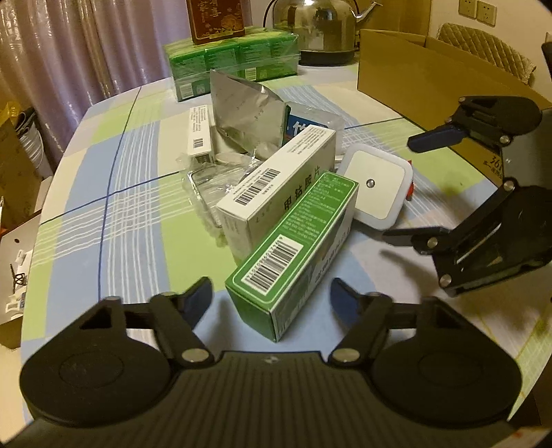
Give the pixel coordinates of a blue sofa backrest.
No blue sofa backrest in view, so I can't say.

Locate a cardboard box and estimate the distance from the camera (cm).
x=414, y=76, 30.2 cm

Q: distance between the spot at x=204, y=69 and the spot at x=473, y=135? [cm]
~44.2 cm

Give the depth of the checked tablecloth seen at x=131, y=192 relative to the camera. [cm]
~27.4 cm

Need the farther of the spot at x=189, y=54 and the green box seen at x=293, y=255 from the camera.
The spot at x=189, y=54

